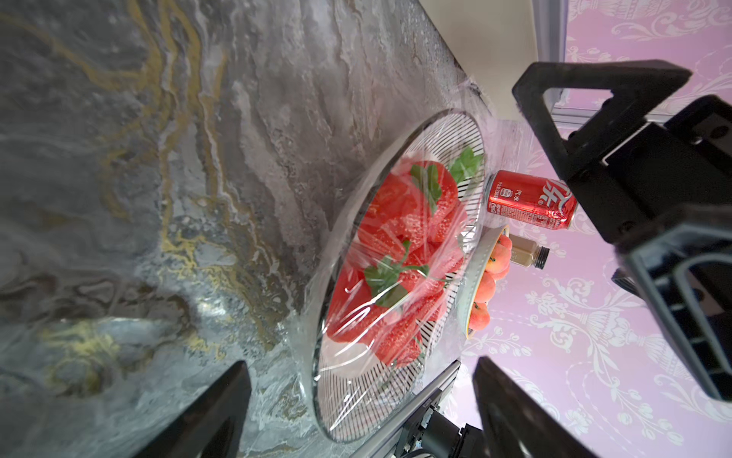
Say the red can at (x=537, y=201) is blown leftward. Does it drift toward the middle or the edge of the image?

the middle

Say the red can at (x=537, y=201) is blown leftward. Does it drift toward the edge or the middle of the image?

the middle

